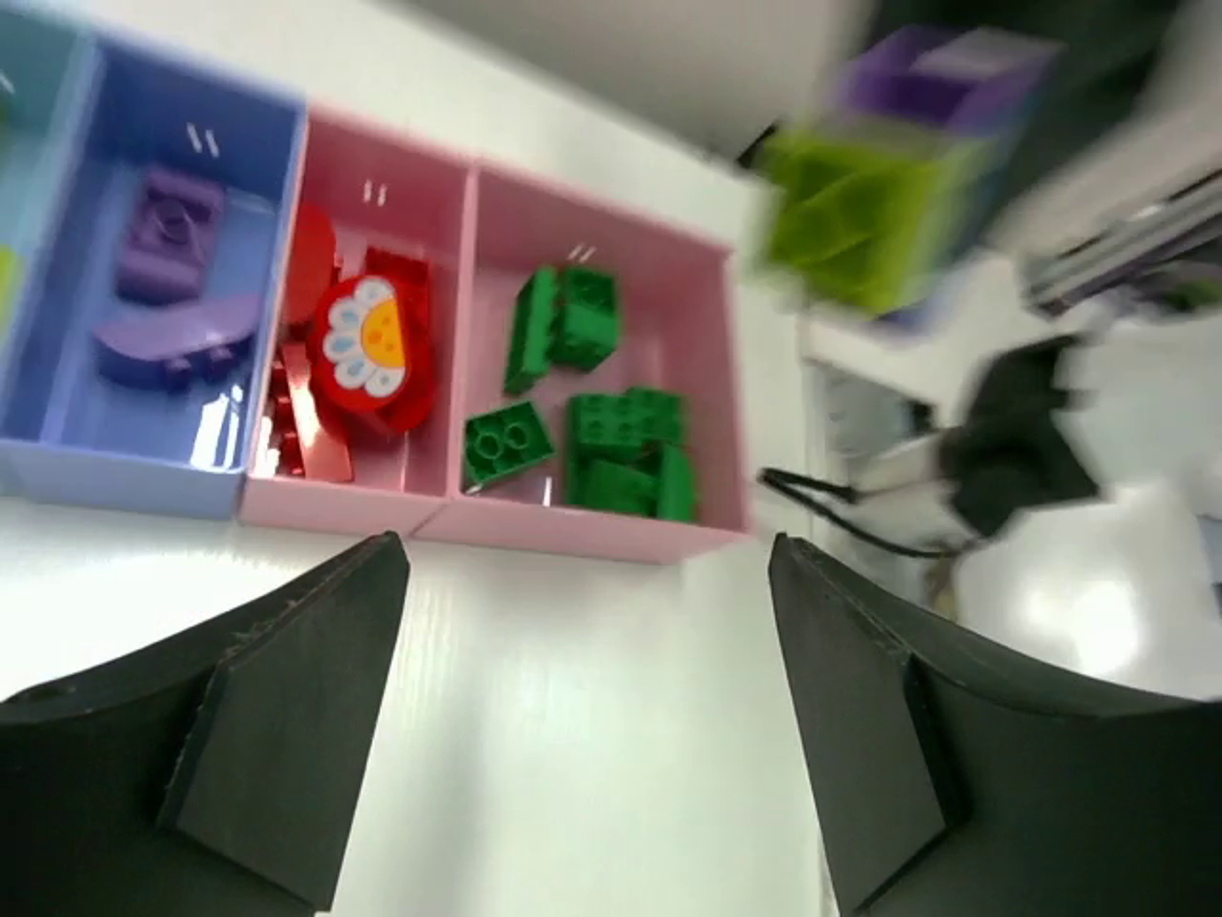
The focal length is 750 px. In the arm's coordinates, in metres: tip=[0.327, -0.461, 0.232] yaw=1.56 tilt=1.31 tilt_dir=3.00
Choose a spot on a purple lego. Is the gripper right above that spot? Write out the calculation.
Purple lego: pixel (172, 237)
Spot straight below the gripper: (382, 678)
Offset right in the image ≈ -0.115 m
Offset up in the image ≈ 0.174 m
Image right, in the arm's axes = (cos(yaw), sin(yaw)) = (cos(1.56), sin(1.56)) = (0.011, 1.000)
Image up, in the arm's axes = (-sin(yaw), cos(yaw)) = (-1.000, 0.011)
Move = offset right × image right + offset up × image up = -0.115 × (0.011, 1.000) + 0.174 × (-1.000, 0.011) = (-0.175, -0.113) m
Target = tip + move = (0.327, -0.461) + (-0.175, -0.113) = (0.152, -0.574) m
Length of the move = √((-0.175)² + (-0.113)²) = 0.208 m
Lined up (within 0.02 m)? 0.208 ≥ 0.02, so no
